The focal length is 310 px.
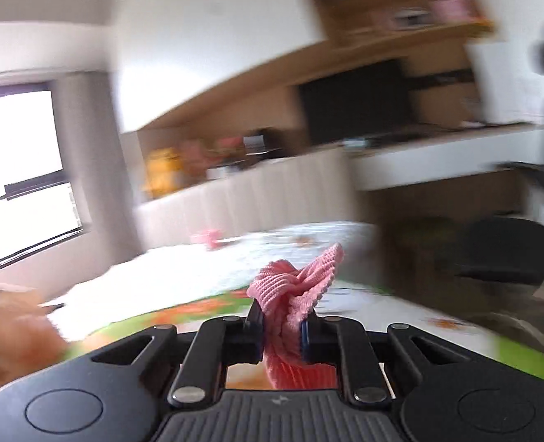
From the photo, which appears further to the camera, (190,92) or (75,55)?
(75,55)

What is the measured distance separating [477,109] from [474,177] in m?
0.402

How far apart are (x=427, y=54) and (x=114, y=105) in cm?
262.1

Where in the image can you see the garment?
(297, 283)

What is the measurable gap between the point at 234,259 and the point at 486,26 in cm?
165.2

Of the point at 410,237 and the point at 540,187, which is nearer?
the point at 540,187

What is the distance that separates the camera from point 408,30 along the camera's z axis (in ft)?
4.187

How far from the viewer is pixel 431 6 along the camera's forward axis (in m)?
1.224

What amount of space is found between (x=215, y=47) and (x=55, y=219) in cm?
187.9

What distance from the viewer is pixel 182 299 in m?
0.853

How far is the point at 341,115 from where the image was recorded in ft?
5.228

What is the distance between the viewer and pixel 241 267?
3.450 feet

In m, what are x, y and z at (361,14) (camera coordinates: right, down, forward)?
(0.507, -1.217, 1.455)

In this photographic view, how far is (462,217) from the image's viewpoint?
1495 millimetres

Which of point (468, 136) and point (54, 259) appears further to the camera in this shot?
point (54, 259)

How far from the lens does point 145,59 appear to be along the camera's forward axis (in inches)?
67.59

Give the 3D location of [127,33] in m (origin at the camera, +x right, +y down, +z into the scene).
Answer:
(-1.035, -1.352, 1.732)

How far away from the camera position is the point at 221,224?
5.393ft
